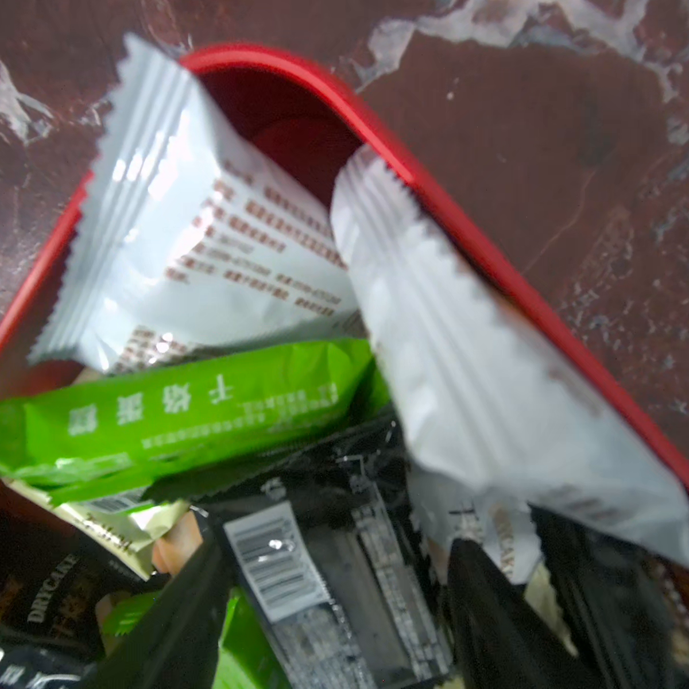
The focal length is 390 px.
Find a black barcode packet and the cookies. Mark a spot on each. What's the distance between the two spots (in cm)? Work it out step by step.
Black barcode packet: pixel (289, 566), depth ≈ 7.9 cm
Cookies: pixel (206, 411), depth ≈ 7.1 cm
Offset in the image plane ≈ 3.4 cm
Depth offset = 7.9 − 7.1 = 0.8 cm
Distance = √(offset in the image plane² + depth offset²) = √(3.4² + 0.8²) = 3.5 cm
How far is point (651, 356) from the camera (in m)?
0.12
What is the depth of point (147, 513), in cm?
11.0
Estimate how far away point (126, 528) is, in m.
0.11
